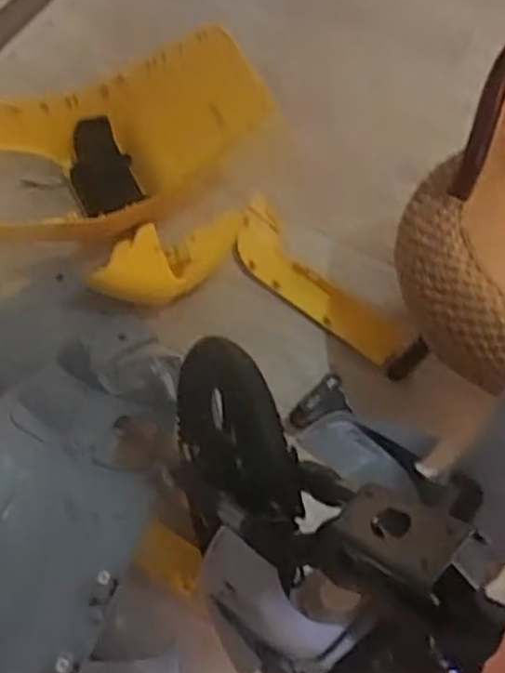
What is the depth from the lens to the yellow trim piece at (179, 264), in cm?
142.5
